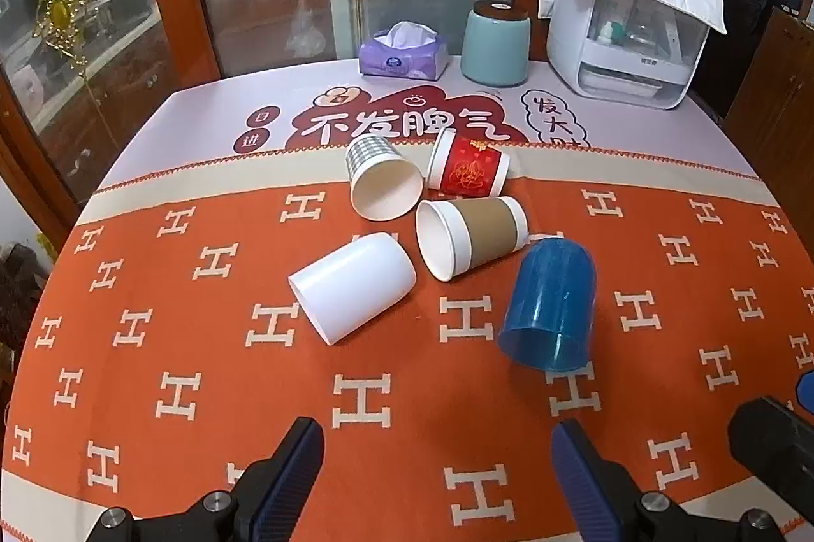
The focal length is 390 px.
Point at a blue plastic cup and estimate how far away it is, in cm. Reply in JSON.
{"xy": [549, 314], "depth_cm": 28.3}
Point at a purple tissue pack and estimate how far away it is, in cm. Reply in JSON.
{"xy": [403, 57], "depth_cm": 53.5}
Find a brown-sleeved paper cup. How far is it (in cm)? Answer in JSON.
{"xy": [472, 235], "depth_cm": 32.1}
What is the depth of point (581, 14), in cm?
44.6
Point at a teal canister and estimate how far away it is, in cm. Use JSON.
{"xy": [495, 43], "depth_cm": 50.1}
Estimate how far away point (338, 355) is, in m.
0.323
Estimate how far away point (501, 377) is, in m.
0.319
